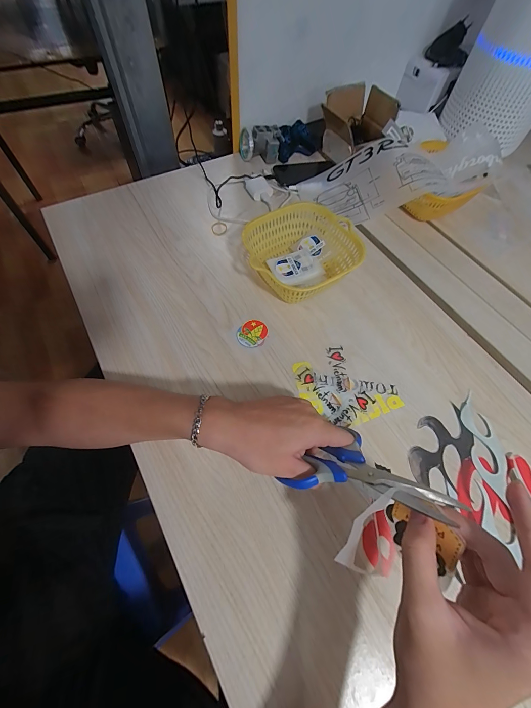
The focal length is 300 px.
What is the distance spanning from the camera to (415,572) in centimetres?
20.4

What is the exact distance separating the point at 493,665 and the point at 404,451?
23.0cm

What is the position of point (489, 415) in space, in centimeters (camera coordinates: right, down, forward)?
(31.3, 8.6, 41.7)

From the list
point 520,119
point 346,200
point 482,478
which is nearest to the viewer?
point 482,478

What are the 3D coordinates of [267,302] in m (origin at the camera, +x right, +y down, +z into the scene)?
(0.004, -0.083, 0.482)

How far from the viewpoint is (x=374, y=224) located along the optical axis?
1.892 ft

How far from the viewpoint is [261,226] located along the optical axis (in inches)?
19.10

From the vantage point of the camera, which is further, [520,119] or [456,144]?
[520,119]

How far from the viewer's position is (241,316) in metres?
0.470

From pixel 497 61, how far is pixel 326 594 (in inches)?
40.20

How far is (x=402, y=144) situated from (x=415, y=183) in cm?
9.7

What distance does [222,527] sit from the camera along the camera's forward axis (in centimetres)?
34.2

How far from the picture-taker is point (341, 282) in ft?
1.661

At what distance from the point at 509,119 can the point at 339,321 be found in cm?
68.8

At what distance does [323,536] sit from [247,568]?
0.090 m

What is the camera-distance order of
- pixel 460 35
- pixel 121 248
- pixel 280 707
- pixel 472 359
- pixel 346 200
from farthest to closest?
pixel 460 35 > pixel 346 200 > pixel 121 248 > pixel 472 359 > pixel 280 707

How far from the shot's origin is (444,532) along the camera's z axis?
22.2cm

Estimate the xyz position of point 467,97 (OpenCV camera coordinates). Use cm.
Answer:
(46.8, -59.3, 69.1)

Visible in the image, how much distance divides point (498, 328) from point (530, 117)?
1.939 ft

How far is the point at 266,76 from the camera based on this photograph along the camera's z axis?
0.663m

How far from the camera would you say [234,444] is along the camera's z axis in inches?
11.40

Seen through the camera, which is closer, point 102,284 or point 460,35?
point 102,284

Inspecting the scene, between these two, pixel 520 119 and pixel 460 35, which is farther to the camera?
pixel 460 35
